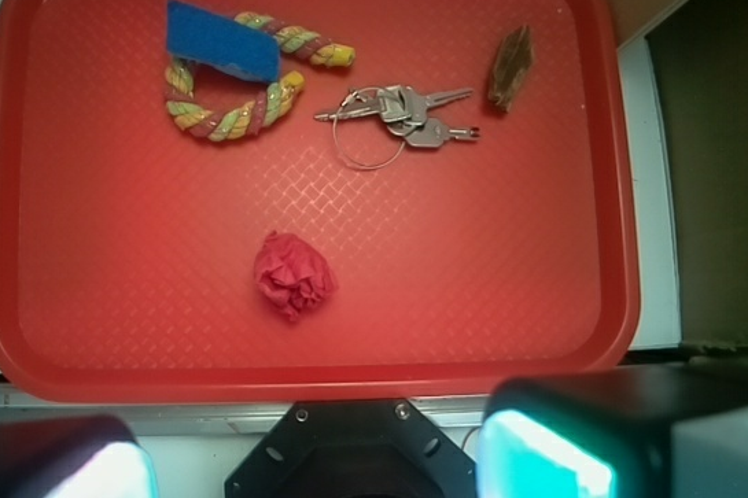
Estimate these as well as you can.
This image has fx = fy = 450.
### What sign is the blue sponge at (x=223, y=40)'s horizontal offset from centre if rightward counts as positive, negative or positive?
negative

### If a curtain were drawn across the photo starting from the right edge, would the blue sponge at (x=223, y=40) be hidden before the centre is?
no

